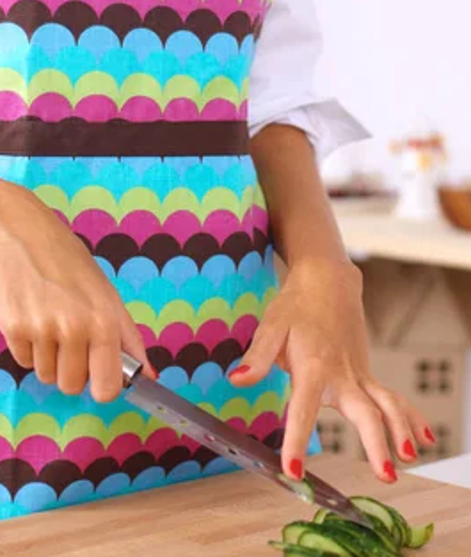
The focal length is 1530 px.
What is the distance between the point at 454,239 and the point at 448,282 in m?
0.27

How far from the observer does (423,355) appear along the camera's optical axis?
3.07 metres

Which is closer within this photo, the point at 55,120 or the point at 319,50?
the point at 55,120

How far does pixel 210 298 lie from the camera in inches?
50.6

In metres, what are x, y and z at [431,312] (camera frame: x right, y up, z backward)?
(0.39, -0.07, -3.05)

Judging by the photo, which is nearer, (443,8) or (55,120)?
(55,120)

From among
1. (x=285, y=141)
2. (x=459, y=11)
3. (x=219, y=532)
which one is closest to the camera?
(x=219, y=532)

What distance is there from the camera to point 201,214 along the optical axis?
4.18 ft

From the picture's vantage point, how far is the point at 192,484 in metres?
1.25

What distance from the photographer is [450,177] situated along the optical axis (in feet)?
10.7

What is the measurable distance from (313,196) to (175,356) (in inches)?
7.9

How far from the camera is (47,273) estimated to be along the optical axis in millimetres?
1041

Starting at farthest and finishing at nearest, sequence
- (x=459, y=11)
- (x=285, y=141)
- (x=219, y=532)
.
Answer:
(x=459, y=11) > (x=285, y=141) > (x=219, y=532)

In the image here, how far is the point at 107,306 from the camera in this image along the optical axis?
1.03 metres

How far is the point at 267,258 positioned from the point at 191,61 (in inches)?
7.9

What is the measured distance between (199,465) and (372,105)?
232 cm

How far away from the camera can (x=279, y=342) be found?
1.17 meters

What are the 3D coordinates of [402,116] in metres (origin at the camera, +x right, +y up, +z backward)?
(0.38, 0.37, -3.46)

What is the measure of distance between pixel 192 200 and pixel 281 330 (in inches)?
6.1

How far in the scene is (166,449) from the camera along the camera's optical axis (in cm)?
128

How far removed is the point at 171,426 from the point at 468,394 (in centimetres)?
225

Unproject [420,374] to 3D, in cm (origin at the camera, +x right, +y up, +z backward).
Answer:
(37, -19, -308)
